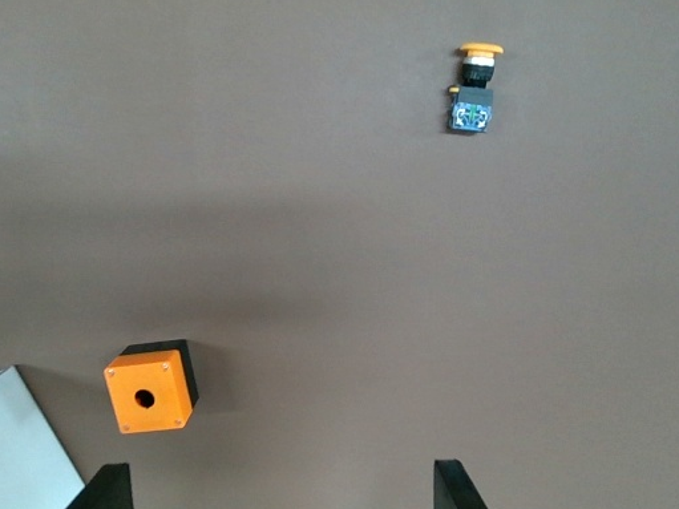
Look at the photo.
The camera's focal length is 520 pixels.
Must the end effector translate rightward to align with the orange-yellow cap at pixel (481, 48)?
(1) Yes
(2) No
(1) Yes
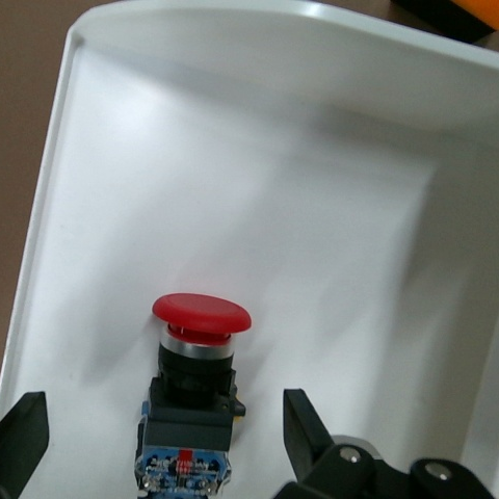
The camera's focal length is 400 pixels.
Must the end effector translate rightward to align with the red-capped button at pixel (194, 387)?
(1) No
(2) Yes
(2) Yes
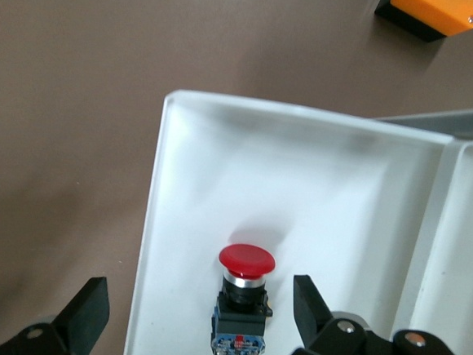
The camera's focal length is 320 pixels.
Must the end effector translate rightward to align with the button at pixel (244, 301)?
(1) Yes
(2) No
(1) Yes
